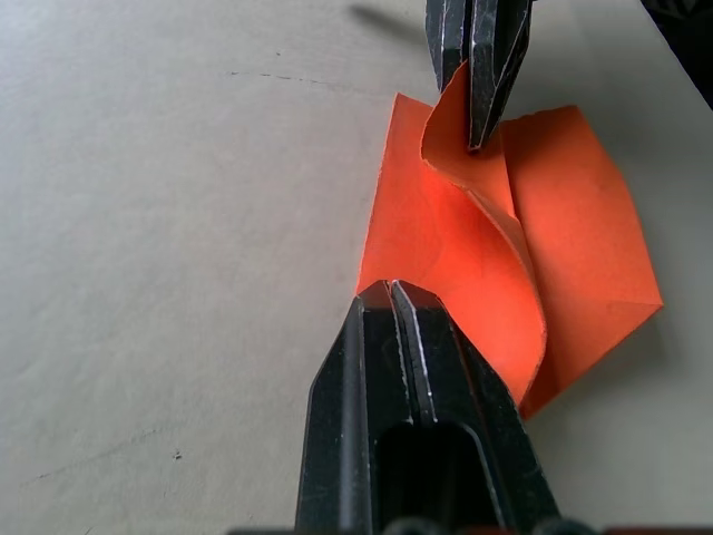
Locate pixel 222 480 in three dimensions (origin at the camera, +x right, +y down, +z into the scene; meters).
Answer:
(-0.026, 0.041, 0.083)

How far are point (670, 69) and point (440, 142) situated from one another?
156 mm

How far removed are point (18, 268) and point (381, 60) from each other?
0.450 feet

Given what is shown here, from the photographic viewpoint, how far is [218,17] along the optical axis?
16.6cm

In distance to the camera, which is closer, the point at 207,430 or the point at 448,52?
the point at 207,430

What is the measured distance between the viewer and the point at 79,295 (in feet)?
0.322

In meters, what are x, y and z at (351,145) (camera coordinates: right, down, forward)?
(-0.002, -0.038, 0.140)

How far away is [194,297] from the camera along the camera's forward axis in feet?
0.336

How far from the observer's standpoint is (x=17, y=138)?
0.119 meters

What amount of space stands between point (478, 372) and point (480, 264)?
2.21 inches

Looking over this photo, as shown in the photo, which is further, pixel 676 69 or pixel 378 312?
pixel 676 69

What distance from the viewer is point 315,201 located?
0.408 feet

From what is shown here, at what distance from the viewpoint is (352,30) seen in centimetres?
17.8

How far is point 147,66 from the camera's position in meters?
0.144

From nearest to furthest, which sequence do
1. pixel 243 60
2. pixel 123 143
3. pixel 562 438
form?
pixel 562 438 → pixel 123 143 → pixel 243 60

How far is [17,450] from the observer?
81 mm

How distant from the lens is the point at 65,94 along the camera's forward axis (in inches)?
5.17

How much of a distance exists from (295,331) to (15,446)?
57 millimetres

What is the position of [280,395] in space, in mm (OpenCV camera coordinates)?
(-16, 27, 93)

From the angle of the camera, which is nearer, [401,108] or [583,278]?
[583,278]

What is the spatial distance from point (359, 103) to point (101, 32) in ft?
0.301

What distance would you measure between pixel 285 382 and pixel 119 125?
9.2cm

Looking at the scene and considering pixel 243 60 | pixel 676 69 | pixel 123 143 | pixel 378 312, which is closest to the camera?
pixel 378 312
